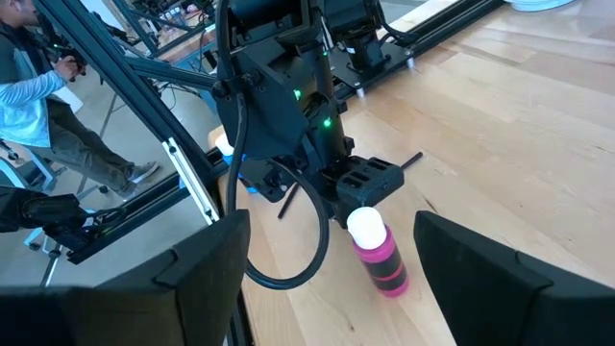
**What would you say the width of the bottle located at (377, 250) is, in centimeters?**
3.1 centimeters

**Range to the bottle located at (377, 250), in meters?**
0.246 meters

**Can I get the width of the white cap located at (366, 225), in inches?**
1.0 inches

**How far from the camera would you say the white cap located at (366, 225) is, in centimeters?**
23.7 centimeters

